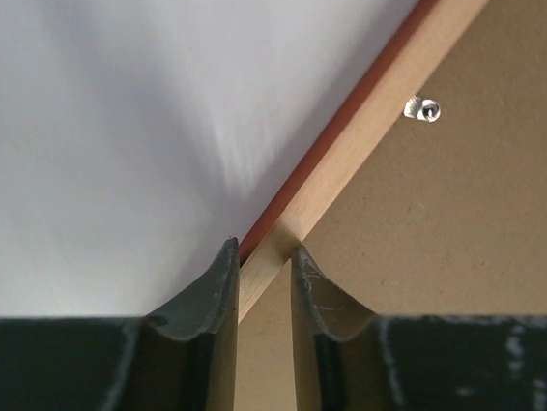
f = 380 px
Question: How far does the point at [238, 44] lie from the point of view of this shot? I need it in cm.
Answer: 13.7

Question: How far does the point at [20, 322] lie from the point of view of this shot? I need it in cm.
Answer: 3.4

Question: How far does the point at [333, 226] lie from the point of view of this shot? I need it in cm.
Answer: 17.4

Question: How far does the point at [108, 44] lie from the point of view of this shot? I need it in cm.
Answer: 13.0

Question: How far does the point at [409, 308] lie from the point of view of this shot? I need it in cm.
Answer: 19.5

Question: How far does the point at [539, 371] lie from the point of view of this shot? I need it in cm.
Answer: 3.1

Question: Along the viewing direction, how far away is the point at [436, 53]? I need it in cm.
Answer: 14.6

